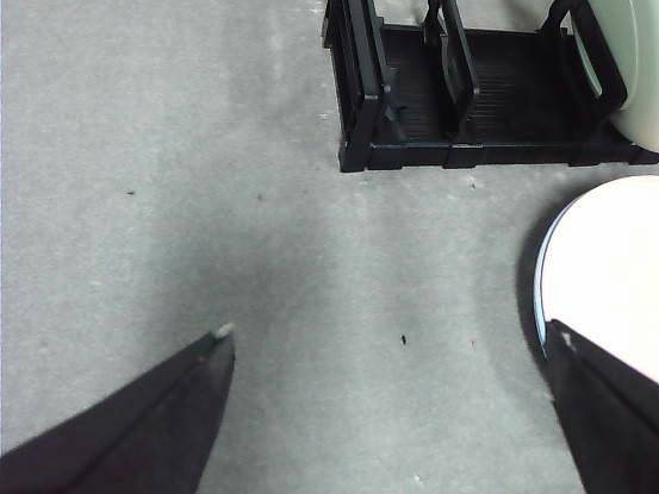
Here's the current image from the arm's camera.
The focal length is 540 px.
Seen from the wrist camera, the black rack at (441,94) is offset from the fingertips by 3.6 cm right.
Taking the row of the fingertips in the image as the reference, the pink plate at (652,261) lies above it.
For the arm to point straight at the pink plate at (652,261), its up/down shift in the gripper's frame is 9.8 cm down.
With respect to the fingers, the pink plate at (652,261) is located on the right.
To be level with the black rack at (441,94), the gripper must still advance 29.0 cm.
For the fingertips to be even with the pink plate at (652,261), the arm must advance 24.1 cm.
